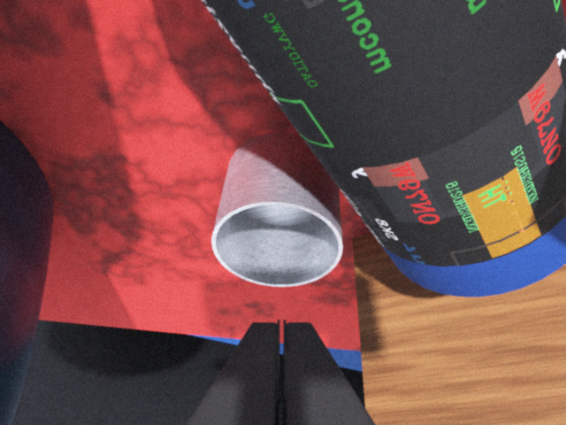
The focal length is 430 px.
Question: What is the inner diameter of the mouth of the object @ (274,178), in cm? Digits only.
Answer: 3.9

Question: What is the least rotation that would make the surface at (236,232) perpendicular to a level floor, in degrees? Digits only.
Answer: 0

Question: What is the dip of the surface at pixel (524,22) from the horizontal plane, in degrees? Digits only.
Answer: 41

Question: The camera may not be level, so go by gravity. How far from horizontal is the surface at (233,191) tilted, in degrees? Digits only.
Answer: 90

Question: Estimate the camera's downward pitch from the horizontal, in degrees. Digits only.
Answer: 44

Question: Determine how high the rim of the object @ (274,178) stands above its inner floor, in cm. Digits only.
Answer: 2.8

